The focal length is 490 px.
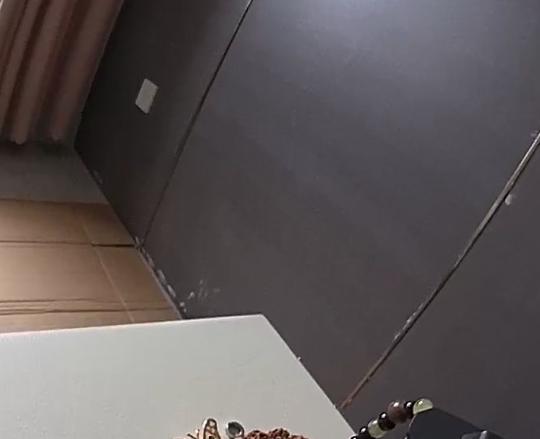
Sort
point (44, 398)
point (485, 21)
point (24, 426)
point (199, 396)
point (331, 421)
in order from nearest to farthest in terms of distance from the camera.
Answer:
point (24, 426), point (44, 398), point (199, 396), point (331, 421), point (485, 21)

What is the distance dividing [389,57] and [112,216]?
945mm

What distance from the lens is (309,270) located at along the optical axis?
0.88 metres

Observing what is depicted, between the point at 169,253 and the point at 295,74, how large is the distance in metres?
0.55

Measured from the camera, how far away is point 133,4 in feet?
4.91

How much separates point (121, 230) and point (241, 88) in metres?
0.57

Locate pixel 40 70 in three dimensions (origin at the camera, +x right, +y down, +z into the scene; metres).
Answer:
(-0.689, -0.511, 1.383)

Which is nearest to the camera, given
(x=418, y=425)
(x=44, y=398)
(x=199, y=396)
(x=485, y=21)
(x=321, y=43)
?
(x=418, y=425)

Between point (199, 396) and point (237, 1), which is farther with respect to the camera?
point (237, 1)

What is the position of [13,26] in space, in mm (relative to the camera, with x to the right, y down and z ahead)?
(-728, -636, 1257)

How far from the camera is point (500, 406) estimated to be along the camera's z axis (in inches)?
23.20

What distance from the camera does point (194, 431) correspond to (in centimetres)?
29.3

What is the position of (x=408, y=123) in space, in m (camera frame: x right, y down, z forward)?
(0.223, -0.164, 0.765)

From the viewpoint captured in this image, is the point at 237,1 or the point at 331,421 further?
the point at 237,1

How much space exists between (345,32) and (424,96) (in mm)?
221

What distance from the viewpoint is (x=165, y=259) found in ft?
3.98

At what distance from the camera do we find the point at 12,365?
0.27m

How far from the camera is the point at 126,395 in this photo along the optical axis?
294 millimetres

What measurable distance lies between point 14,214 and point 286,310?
801mm

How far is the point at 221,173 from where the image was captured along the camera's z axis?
1088 mm

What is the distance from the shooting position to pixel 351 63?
0.86m

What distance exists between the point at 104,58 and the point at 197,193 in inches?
31.72

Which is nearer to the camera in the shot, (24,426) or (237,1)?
(24,426)
